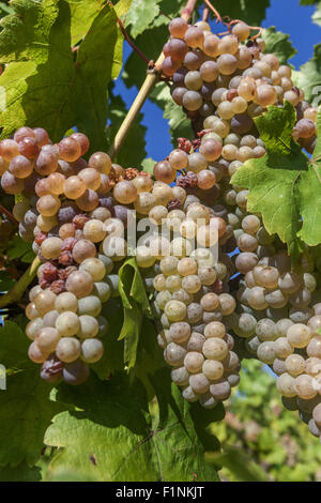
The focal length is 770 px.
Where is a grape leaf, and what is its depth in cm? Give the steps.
Position in the image: (128, 433)
Edges: (51, 425), (216, 444)
Size in pixels = √((216 − 51)² + (444 − 425)²) = 166 px
True size ≈ 11.5 cm
Depth = focal length × true size ÷ size in pixels = 770 × 11.5 ÷ 166 = 53.3 cm
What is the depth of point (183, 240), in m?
0.532
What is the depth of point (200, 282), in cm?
52.5
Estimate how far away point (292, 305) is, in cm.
54.0
